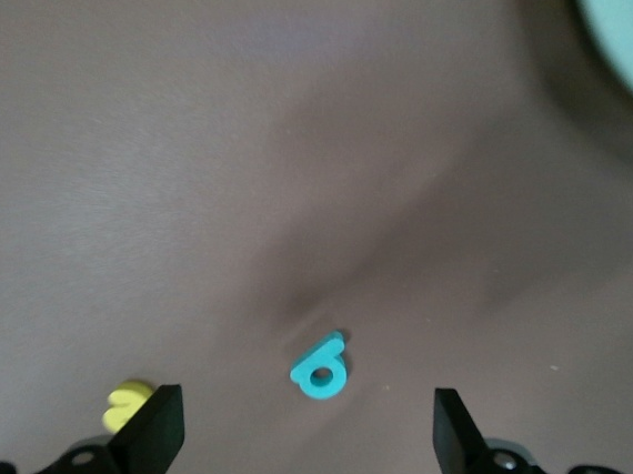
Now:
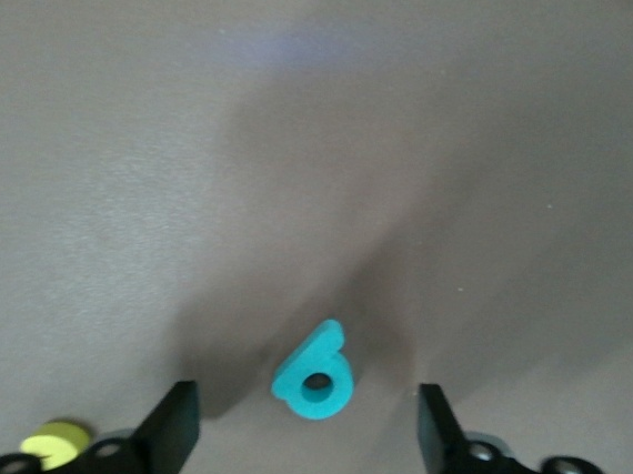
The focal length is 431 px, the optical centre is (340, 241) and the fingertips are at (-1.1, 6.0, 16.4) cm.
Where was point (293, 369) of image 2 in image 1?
[306, 363]
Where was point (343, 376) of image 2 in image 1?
[341, 370]
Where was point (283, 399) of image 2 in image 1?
[297, 382]
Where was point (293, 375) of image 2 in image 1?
[306, 367]
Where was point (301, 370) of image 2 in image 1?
[312, 364]
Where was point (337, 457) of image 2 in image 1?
[329, 427]
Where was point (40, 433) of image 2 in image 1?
[121, 388]
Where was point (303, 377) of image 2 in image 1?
[313, 369]
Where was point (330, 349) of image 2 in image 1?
[334, 352]
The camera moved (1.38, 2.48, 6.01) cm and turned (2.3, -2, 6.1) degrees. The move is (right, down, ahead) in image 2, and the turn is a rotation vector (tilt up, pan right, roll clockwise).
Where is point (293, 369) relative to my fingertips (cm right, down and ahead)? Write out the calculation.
Same point in image 1: (306, 363)
Lens distortion: small
With the camera's turn undone = (306, 363) rotated by (-2.3, 2, -6.1) degrees = (335, 384)
Parallax in x = 335 - 293 = 42 px
Pixels from centre = 335 - 340 = -5 px
Depth = (focal length * move right - pixels from centre * move ahead) / parallax = (431 * 1.38 - (-5) * 6.01) / 42 = (594.78 - (-30.05)) / 42 = 624.83 / 42 = 14.9 cm
Right of the camera = (x - centre x) * depth / focal length = (293 - 340) * 14.9 / 431 = -1.6 cm
Down from the camera = (y - centre y) * depth / focal length = (369 - 241) * 14.9 / 431 = 4.4 cm
Offset = (right, down, depth) - fingertips = (-1.6, 4.4, 14.9) - (-1.1, 6.0, 16.4) = (-0.5, -1.6, -1.5) cm
Is that point where the fingertips would close? maybe
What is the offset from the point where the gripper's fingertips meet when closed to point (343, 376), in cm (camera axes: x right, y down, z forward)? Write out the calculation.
Same point in image 1: (341, 370)
Lens distortion: small
With the camera's turn undone = (341, 370) rotated by (-2.3, 2, -6.1) degrees = (371, 388)
Parallax in x = 371 - 343 = 28 px
Pixels from centre = 371 - 340 = 31 px
Depth = (focal length * move right - pixels from centre * move ahead) / parallax = (431 * 1.38 - 31 * 6.01) / 28 = (594.78 - 186.31) / 28 = 408.47 / 28 = 14.6 cm
Right of the camera = (x - centre x) * depth / focal length = (343 - 340) * 14.6 / 431 = 0.1 cm
Down from the camera = (y - centre y) * depth / focal length = (376 - 241) * 14.6 / 431 = 4.6 cm
Offset = (right, down, depth) - fingertips = (0.1, 4.6, 14.6) - (-1.1, 6.0, 16.4) = (1.2, -1.4, -1.8) cm
Is that point where the fingertips would close? maybe
